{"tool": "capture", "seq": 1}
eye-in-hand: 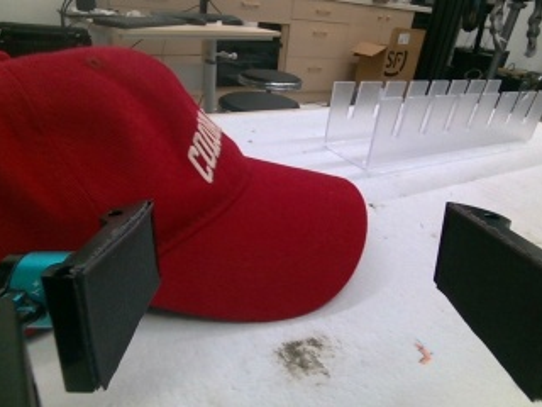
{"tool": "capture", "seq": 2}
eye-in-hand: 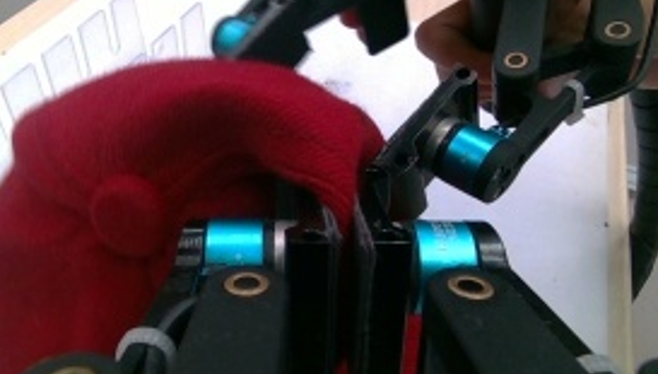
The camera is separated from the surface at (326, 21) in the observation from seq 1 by 2770 mm.
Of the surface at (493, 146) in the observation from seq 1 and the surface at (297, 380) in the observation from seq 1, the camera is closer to the surface at (297, 380) in the observation from seq 1.
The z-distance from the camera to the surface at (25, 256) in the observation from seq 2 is 115 mm.
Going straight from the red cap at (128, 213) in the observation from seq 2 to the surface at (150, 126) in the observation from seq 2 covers 18 mm.
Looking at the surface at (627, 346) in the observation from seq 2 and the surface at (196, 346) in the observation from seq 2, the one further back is the surface at (627, 346) in the observation from seq 2.
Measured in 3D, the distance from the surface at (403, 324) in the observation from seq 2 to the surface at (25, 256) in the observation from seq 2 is 87 mm.
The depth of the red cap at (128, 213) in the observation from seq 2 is 103 mm.
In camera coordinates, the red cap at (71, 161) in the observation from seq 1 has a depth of 141 mm.
